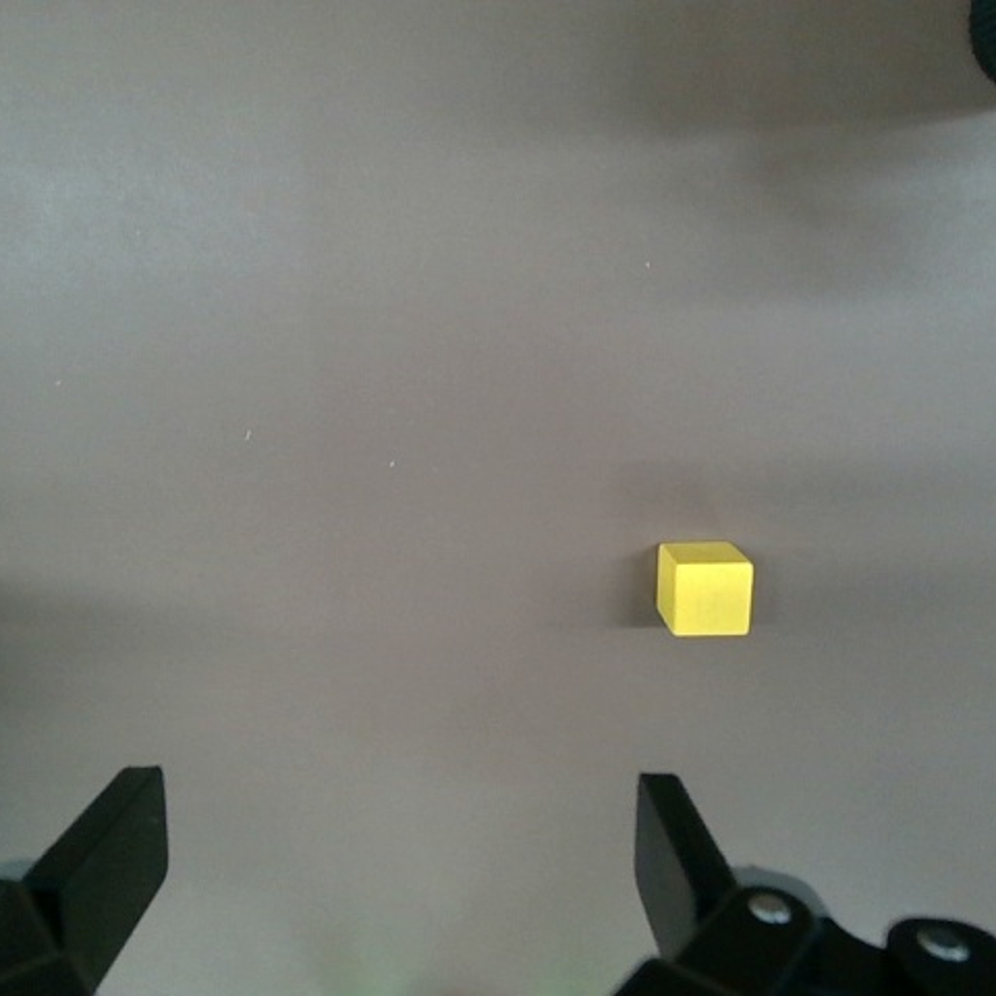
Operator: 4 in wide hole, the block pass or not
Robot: yep
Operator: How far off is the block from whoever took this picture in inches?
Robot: ~20.2 in
